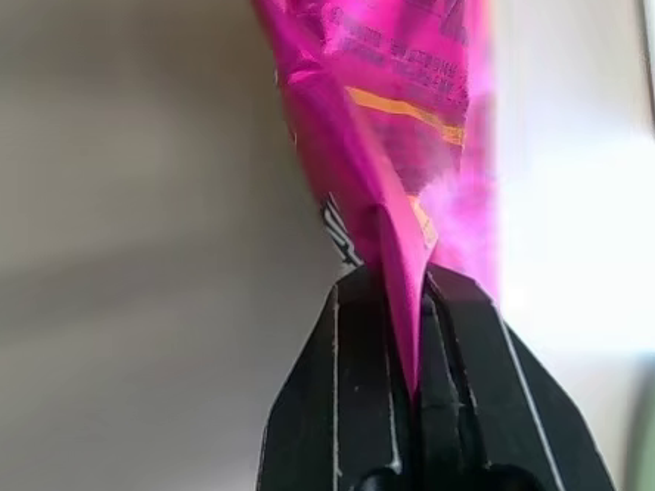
Prompt: When you look at this picture and think about how far things are from the camera, which would you say is nearer, the spot at column 570, row 406 or the packet at column 387, row 47?
Response: The spot at column 570, row 406.

Prompt: Where along the depth axis is the spot at column 303, row 388, counting from the camera?
Response: 6.4 centimeters.

Prompt: Can you tell me which is farther away, the spot at column 145, row 189 or the spot at column 416, row 476?
Response: The spot at column 145, row 189.

